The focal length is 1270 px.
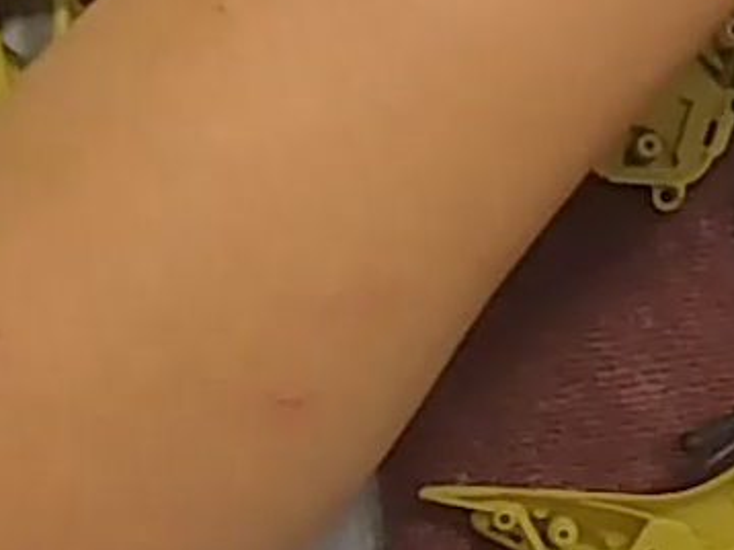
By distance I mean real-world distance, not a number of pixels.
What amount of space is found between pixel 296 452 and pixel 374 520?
106mm

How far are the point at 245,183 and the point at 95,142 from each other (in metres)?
0.020

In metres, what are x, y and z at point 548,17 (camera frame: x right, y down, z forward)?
(0.024, -0.033, 0.166)

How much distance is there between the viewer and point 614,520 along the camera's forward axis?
10.12 inches

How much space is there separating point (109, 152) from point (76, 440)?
0.117 ft

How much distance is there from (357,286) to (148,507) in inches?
1.50

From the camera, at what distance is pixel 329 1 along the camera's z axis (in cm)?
16.3

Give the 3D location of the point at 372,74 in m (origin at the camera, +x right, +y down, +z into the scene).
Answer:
(0.001, -0.025, 0.160)

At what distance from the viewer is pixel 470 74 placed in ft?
0.537

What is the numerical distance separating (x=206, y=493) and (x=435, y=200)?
4.8 cm

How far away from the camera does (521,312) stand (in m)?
0.264

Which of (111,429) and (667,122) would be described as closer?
(111,429)

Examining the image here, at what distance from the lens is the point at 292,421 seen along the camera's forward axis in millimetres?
165

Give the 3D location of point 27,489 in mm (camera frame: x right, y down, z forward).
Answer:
(-41, 26, 153)

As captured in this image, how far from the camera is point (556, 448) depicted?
0.867ft

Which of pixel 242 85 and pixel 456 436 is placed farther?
pixel 456 436

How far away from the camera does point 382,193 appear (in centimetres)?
16.2

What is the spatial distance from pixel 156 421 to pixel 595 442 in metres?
0.132

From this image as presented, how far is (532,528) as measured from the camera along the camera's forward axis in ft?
0.837

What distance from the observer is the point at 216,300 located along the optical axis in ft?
0.511

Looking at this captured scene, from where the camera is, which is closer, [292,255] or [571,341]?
[292,255]
